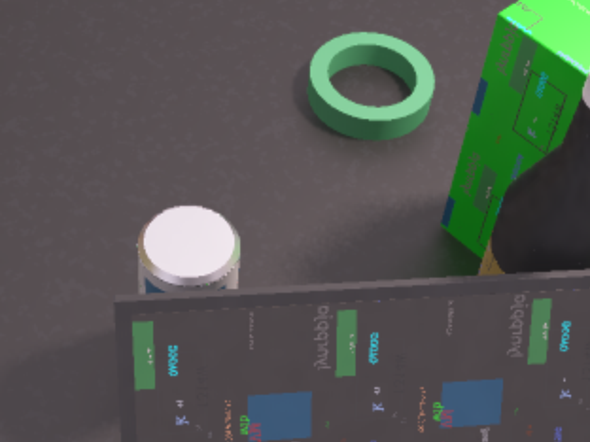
What's the z-distance of the spot at pixel column 176, row 197 from the camera?
Answer:
98.5 cm.
Estimate the camera's range to the spot at pixel column 452, row 140.
Answer:
104.9 cm.
By what amount is the spot at pixel column 549, row 144 deeper than the spot at pixel column 295, row 427?
Answer:
12.0 cm.
Tell me how far into the scene the spot at pixel column 184, row 274 sits, measured from the camera.
Answer:
78.5 cm.
